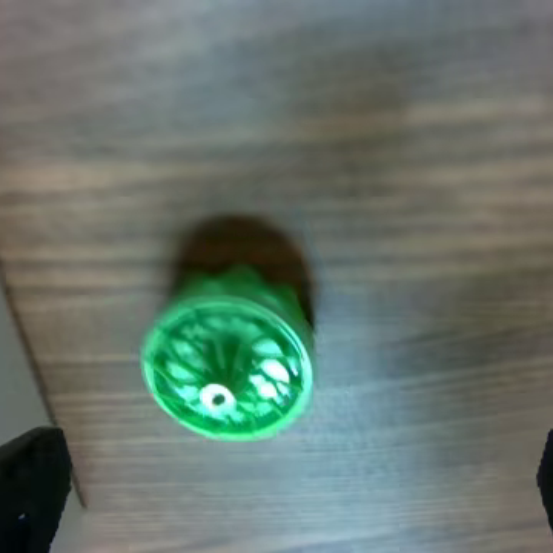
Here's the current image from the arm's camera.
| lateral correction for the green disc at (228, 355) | 2.0 centimeters left. |
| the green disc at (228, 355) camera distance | 14.3 centimeters. |
